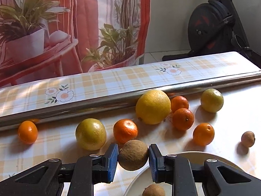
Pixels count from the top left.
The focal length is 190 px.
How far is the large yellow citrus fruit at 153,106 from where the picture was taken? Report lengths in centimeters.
29.3 centimeters
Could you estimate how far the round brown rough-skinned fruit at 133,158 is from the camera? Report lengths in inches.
5.5 inches
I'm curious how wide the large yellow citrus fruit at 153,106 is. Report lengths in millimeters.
55 millimeters
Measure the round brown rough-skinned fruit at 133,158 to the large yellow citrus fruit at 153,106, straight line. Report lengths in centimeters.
16.2 centimeters
